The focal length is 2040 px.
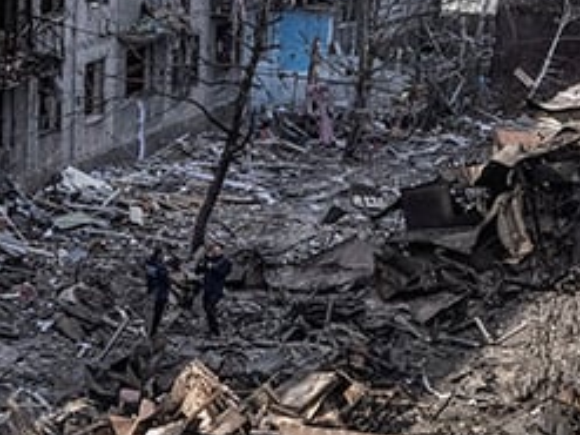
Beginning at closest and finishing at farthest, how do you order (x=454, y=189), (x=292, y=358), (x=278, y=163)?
1. (x=292, y=358)
2. (x=454, y=189)
3. (x=278, y=163)

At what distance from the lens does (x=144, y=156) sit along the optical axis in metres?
48.3

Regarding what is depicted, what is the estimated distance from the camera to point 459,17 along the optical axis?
205ft

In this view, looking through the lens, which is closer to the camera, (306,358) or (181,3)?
(306,358)

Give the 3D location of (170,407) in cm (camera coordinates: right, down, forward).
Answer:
(-152, 241, 2580)

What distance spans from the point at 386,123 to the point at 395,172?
521cm

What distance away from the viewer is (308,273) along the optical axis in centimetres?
3596

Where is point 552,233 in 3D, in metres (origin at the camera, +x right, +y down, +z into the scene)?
(4.51, 0.29, 35.39)

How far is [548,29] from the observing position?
6265 cm

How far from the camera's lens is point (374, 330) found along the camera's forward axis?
3261cm

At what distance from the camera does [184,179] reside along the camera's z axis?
45832 millimetres

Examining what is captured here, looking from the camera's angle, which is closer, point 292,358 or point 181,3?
point 292,358

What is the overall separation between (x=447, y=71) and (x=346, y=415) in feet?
98.4

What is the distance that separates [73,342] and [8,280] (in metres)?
3.97

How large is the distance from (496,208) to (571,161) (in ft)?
6.03

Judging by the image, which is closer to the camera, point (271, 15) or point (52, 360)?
point (52, 360)

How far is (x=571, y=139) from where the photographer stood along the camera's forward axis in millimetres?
37261

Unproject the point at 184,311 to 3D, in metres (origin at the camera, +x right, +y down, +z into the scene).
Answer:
(-1.76, 1.57, 34.08)

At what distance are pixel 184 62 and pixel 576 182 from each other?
17.5 metres

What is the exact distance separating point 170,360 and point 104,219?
11546mm

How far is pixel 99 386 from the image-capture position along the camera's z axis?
2860 centimetres

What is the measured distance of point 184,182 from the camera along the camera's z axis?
45.5 m

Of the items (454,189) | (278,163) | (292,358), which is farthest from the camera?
(278,163)
